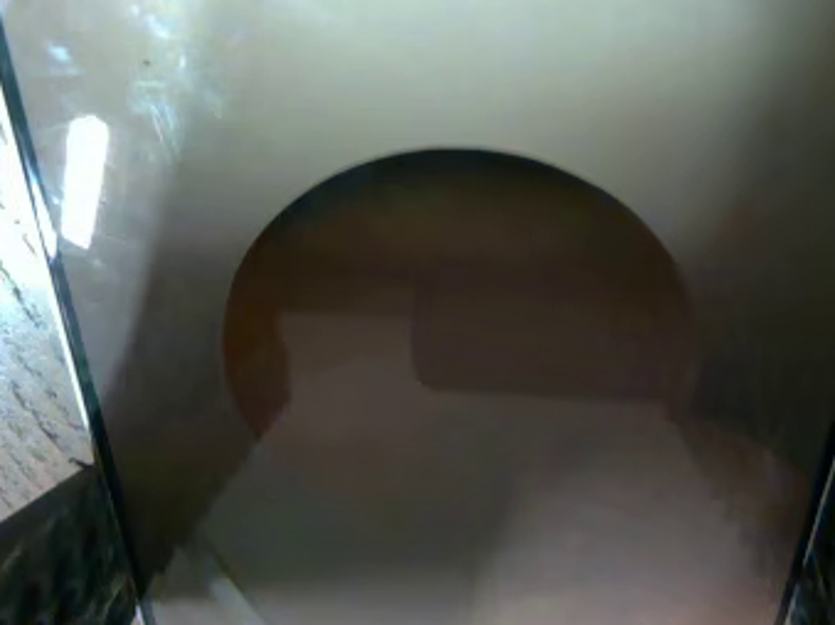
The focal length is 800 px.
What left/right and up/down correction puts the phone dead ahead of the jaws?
Right 0.004 m and up 0.054 m.
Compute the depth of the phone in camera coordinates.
0.074 m.
